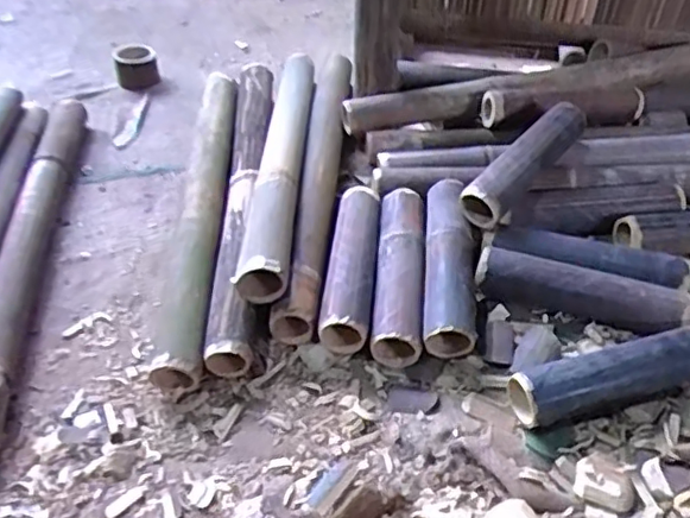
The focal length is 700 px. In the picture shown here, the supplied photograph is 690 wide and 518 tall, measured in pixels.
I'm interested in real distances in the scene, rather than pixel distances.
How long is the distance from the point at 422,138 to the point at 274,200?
10.68 inches

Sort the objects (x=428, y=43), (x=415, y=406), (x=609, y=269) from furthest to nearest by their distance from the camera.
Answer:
(x=428, y=43), (x=609, y=269), (x=415, y=406)

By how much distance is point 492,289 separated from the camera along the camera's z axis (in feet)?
2.751

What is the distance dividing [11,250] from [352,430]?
471mm

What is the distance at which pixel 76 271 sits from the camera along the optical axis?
92.2 cm

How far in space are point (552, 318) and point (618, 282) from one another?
89mm

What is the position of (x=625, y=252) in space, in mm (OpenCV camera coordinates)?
(348, -8, 849)

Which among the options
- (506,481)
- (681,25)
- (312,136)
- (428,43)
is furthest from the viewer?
(428,43)

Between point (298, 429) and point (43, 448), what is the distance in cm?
26.0

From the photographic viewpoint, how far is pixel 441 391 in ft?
2.563

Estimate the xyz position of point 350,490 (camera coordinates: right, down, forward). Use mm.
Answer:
(6, 226, 682)

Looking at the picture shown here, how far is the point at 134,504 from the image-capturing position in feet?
2.259

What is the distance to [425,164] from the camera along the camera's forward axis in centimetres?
99.5

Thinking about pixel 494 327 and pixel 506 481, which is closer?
pixel 506 481

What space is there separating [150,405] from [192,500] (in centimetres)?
12.6

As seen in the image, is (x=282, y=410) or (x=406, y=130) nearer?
(x=282, y=410)

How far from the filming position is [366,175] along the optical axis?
1.082 meters

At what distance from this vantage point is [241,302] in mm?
812

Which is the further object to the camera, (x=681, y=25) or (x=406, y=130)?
(x=681, y=25)

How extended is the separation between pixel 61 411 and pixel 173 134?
0.549m

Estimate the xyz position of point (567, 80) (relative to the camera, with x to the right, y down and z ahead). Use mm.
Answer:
(360, -290, 1115)

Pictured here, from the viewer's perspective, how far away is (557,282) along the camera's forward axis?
83.0 cm

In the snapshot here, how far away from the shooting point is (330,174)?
1.006 m
